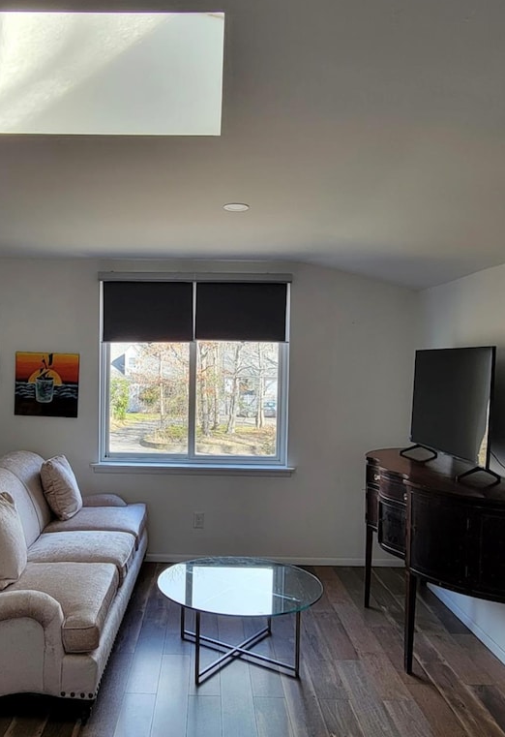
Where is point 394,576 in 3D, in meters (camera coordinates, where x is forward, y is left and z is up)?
(4.01, -1.04, -1.53)

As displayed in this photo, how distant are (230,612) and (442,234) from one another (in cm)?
212

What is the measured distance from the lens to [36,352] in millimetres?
4140

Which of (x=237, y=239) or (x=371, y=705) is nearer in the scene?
(x=371, y=705)

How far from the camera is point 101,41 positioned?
1961mm

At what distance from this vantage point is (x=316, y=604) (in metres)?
3.45

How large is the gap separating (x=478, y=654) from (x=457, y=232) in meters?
2.22

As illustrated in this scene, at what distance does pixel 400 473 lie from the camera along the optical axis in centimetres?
304

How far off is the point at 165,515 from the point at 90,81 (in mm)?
3011

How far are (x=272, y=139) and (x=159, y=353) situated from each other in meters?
2.51

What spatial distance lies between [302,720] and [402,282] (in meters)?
2.91

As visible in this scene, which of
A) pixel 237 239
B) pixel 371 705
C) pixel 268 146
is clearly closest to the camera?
pixel 268 146

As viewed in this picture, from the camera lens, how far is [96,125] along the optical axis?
6.40ft

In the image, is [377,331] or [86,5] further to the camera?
[377,331]

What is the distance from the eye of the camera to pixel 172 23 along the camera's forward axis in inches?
74.9

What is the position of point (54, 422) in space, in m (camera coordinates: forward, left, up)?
(4.14, 1.50, -0.41)

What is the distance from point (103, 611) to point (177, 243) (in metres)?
2.24

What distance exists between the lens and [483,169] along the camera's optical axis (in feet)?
6.65

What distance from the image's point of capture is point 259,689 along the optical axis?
254cm

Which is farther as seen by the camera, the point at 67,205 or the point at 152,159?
the point at 67,205

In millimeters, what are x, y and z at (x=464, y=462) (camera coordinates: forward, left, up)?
(3089, -1188, -527)

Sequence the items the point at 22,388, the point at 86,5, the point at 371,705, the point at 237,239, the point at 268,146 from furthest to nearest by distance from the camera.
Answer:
the point at 22,388 → the point at 237,239 → the point at 371,705 → the point at 268,146 → the point at 86,5

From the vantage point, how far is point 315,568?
4.10 metres
